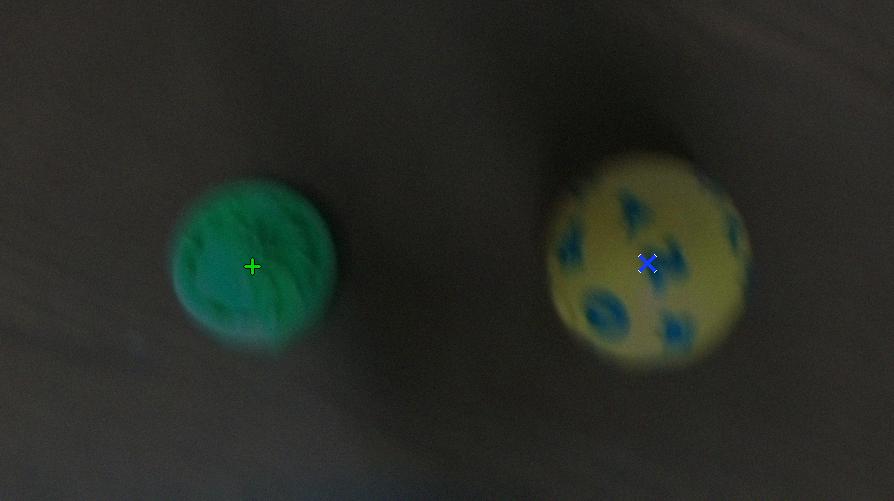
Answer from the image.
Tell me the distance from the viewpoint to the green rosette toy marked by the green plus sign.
That's 29.3 cm.
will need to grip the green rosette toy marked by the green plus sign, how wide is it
Around 5.1 cm, I'd say.
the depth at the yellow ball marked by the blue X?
26.9 cm.
